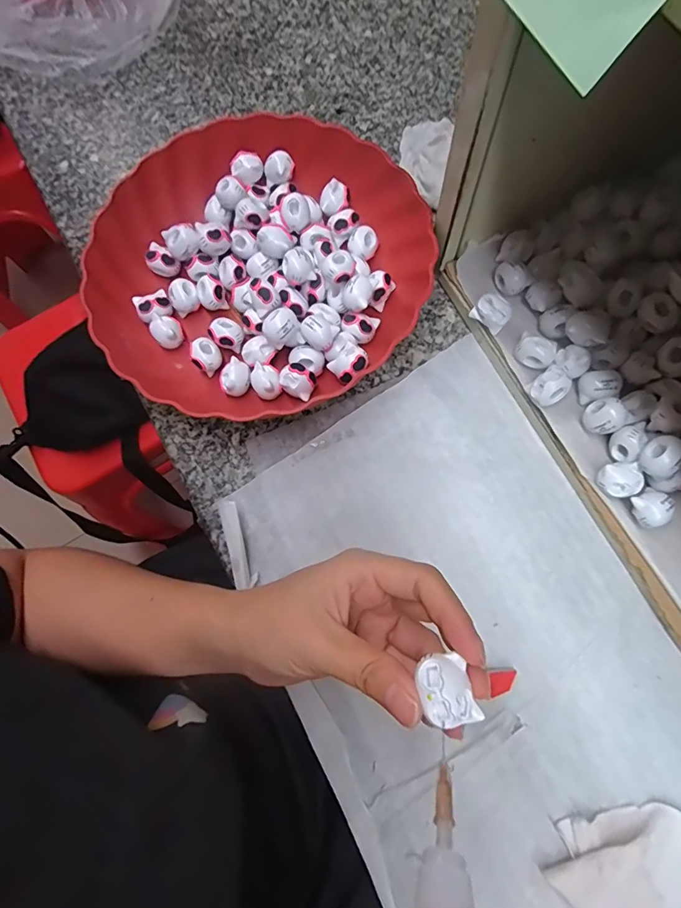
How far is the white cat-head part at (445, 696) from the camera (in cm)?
16.9
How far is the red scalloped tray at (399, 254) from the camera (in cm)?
34.7
